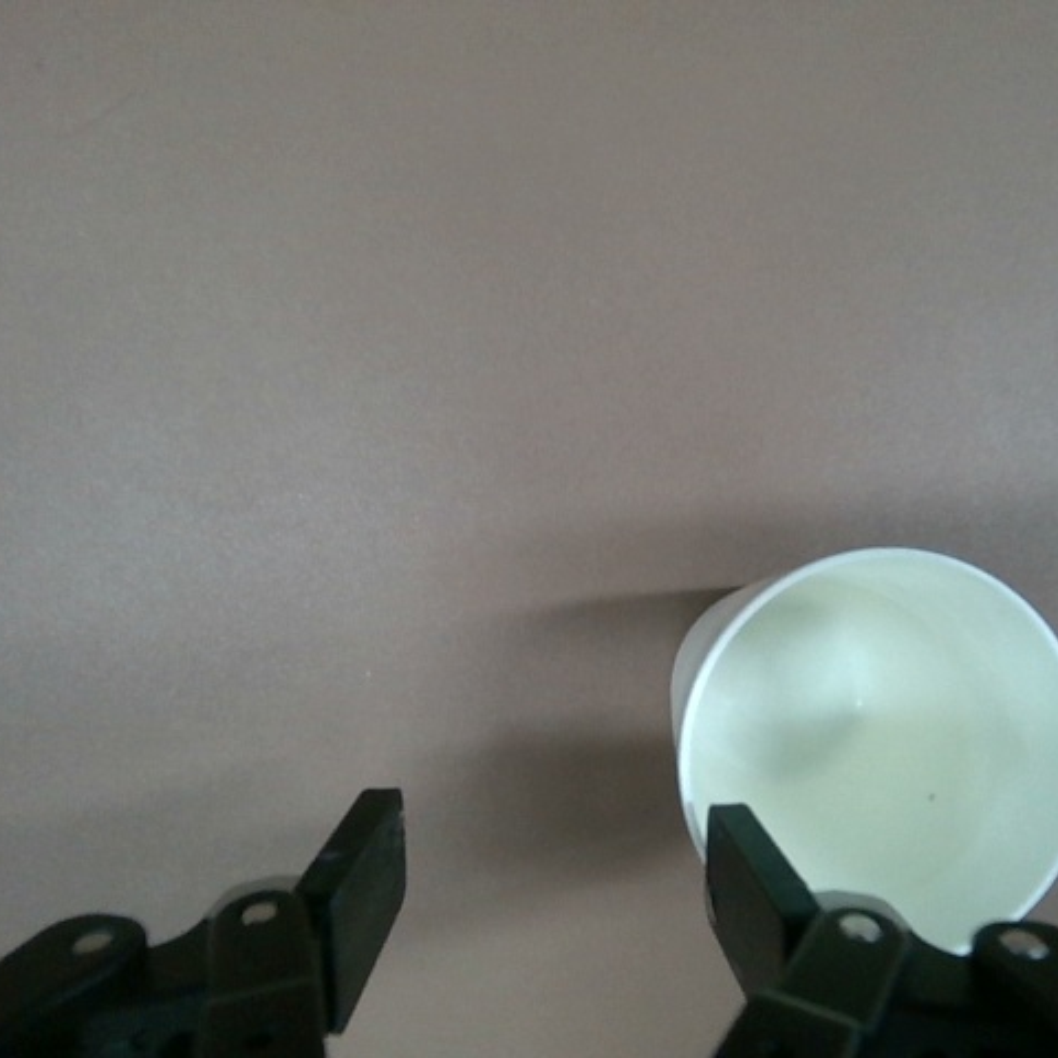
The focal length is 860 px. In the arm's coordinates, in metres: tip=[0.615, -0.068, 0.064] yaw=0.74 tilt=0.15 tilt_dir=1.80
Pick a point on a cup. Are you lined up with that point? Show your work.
Cup: pixel (876, 695)
Going straight down, the gripper lands at: (555, 780)
Error right in the picture: about 0.081 m
Error up in the picture: about 0.024 m
Picture right, in the arm's axes = (cos(yaw), sin(yaw)) = (cos(0.74), sin(0.74)) = (0.738, 0.674)
Picture up, in the arm's axes = (-sin(yaw), cos(yaw)) = (-0.674, 0.738)
Move = error right * picture right + error up * picture up = 0.081 * (0.738, 0.674) + 0.024 * (-0.674, 0.738) = (0.044, 0.072) m
New position = tip + move = (0.615, -0.068) + (0.044, 0.072) = (0.659, 0.004) m
Length of the move = sqrt(0.044^2 + 0.072^2) = 0.084 m
Lined up (within 0.02 m)? 0.084 >= 0.02, so no
